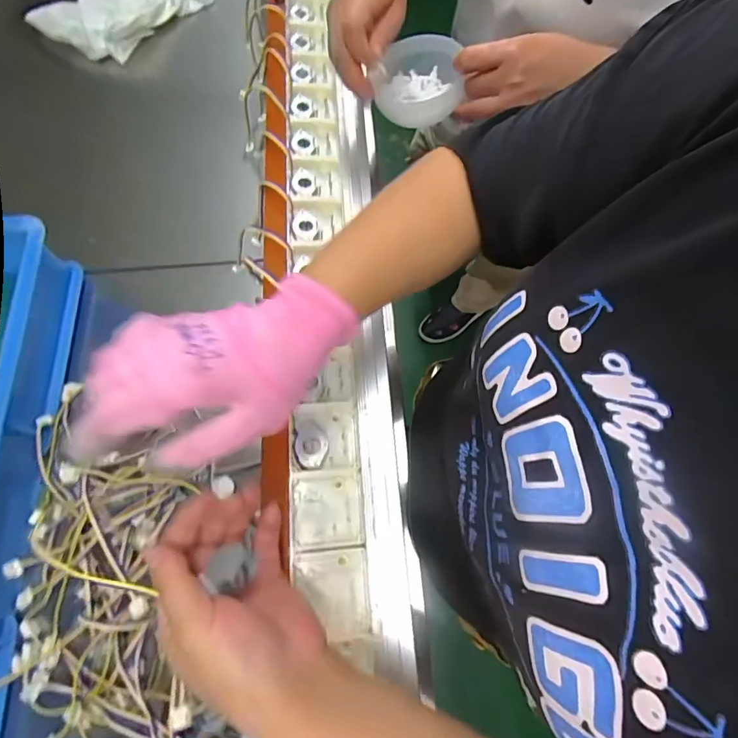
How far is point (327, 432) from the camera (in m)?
0.35
